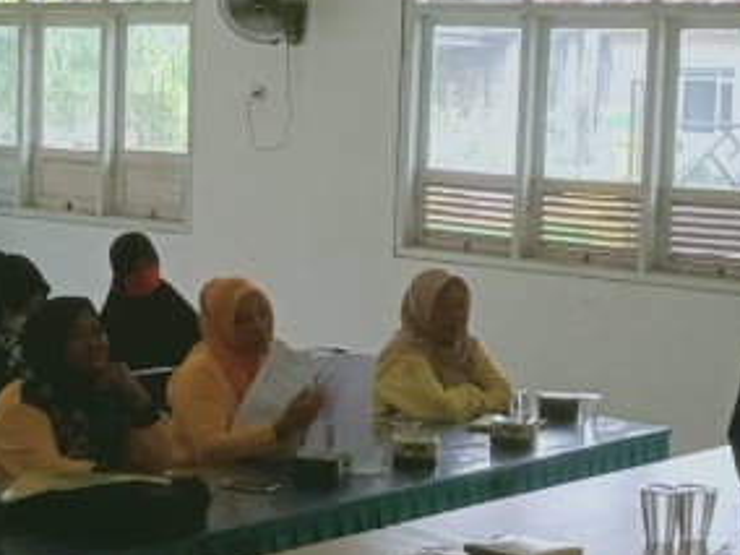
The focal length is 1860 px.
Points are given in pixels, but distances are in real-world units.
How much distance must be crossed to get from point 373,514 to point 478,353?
140cm

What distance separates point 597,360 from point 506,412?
2505 millimetres

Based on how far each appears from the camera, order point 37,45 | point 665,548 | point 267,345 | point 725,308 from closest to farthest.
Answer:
point 665,548 < point 267,345 < point 725,308 < point 37,45

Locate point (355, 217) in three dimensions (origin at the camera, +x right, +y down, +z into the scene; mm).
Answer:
(-70, -280, 8673)

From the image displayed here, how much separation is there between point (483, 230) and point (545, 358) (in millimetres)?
663

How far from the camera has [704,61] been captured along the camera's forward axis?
7.67 metres

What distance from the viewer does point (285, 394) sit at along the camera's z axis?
180 inches

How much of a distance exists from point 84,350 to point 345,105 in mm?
4347

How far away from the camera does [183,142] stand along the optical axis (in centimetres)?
941

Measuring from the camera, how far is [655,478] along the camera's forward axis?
4555 millimetres

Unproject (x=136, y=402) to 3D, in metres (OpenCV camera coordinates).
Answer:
(-0.59, 0.31, 4.66)

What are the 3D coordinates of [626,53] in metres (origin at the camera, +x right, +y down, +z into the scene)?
(1.08, -0.95, 7.91)

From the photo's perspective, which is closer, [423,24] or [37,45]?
[423,24]

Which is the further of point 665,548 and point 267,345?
point 267,345

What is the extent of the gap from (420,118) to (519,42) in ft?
2.01

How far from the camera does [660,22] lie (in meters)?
7.71

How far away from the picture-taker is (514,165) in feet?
27.1

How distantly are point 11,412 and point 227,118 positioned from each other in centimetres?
482

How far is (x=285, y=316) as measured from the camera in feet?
29.5

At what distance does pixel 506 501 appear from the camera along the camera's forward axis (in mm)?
4266

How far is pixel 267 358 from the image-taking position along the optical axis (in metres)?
4.71

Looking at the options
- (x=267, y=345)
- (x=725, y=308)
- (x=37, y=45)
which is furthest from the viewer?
(x=37, y=45)
